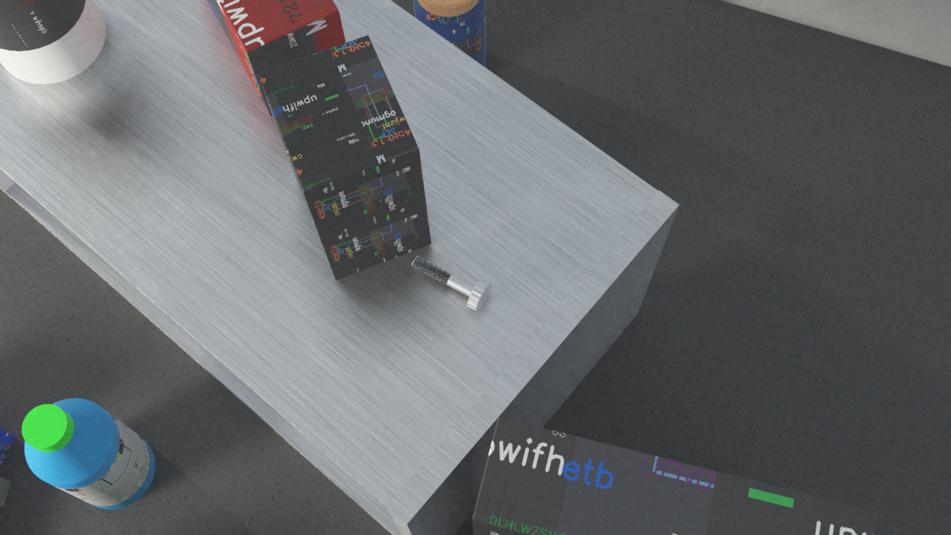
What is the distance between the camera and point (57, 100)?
28.44 inches

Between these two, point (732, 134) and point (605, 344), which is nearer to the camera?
point (605, 344)

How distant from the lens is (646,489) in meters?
0.546

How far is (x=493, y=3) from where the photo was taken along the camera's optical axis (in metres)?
1.001

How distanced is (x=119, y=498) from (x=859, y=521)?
53.7 cm

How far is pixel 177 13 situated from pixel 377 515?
0.397 meters

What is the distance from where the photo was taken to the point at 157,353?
87.4 cm

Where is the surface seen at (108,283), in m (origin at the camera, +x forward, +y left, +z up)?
(0.890, 0.309, -0.013)

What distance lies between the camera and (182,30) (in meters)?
0.743

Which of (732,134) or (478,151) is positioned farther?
(732,134)

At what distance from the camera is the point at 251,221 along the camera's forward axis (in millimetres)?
686

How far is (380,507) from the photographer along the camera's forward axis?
807 mm

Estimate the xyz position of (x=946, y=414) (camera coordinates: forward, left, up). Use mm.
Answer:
(846, -377, -117)

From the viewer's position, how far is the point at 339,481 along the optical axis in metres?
0.815

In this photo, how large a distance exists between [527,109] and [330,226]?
18.4 centimetres

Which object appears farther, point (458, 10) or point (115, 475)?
point (458, 10)

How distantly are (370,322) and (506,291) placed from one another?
0.286 ft

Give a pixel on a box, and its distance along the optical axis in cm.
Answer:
(351, 154), 55.9 cm
